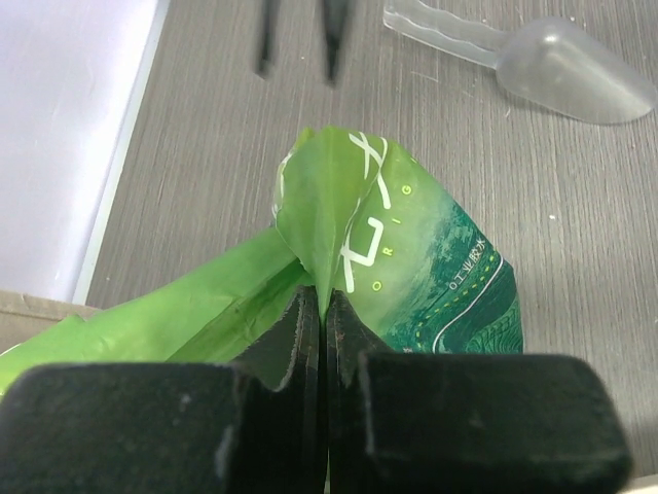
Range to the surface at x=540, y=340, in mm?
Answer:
272 millimetres or so.
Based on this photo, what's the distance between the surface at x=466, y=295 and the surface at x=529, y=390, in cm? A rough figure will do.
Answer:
Best guess: 16 centimetres.
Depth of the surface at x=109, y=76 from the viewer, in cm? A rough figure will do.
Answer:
Close to 46 centimetres.
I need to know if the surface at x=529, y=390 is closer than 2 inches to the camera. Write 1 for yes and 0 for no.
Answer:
1
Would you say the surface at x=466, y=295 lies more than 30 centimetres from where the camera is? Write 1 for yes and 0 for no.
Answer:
0
